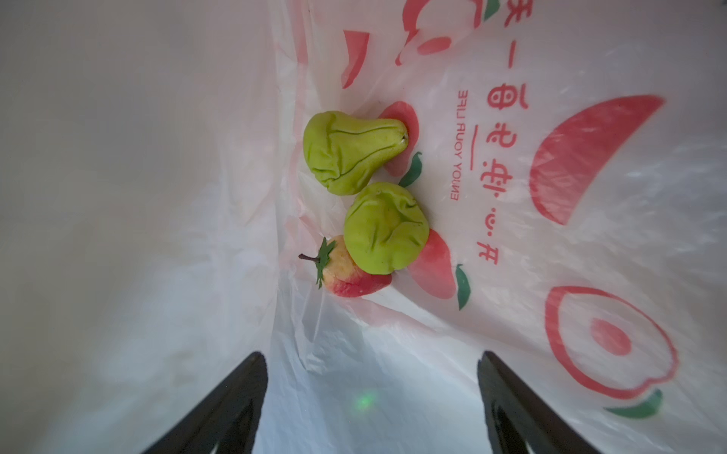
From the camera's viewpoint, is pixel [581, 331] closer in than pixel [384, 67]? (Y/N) Y
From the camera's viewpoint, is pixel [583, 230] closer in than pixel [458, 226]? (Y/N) Y
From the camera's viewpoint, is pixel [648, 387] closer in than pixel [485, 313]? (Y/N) Y
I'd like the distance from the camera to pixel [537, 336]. 161 millimetres
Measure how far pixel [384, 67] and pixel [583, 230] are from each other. 162 millimetres
